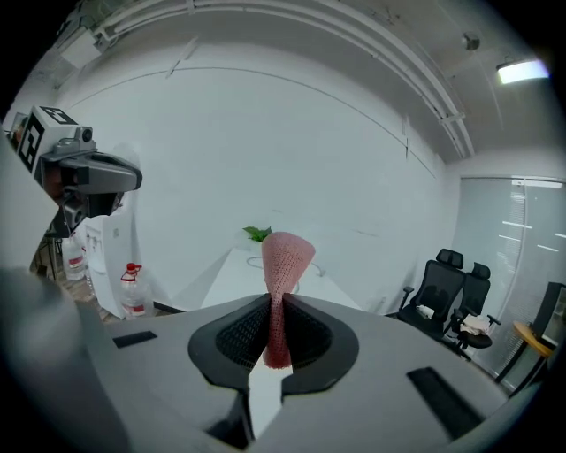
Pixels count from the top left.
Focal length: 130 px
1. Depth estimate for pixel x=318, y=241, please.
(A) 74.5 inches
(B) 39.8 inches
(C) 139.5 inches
(B)
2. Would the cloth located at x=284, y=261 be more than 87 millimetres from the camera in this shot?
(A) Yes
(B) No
(A)
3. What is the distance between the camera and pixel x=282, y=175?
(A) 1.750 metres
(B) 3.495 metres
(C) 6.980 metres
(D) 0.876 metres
(D)
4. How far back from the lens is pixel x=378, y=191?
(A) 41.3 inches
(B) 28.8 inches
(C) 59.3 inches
(A)
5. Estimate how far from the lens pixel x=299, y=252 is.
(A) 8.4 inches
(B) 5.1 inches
(B)
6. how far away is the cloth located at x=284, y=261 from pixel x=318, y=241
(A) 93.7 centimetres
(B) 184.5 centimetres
(A)
